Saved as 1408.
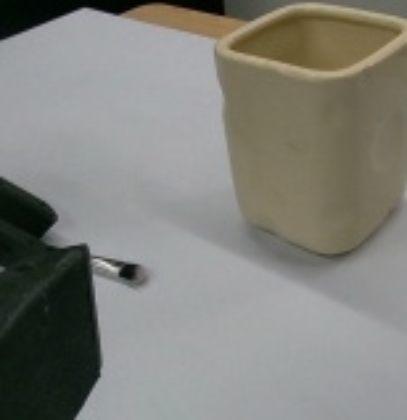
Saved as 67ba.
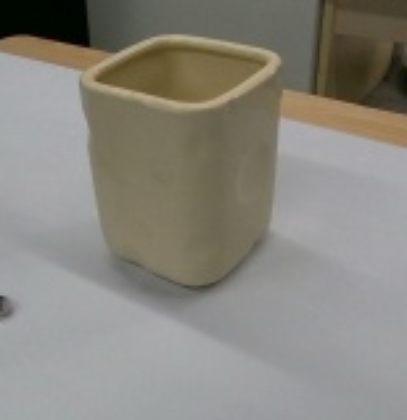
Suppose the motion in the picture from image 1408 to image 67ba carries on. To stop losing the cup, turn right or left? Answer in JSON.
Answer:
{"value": "left"}
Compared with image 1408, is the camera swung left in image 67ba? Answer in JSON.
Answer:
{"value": "no"}
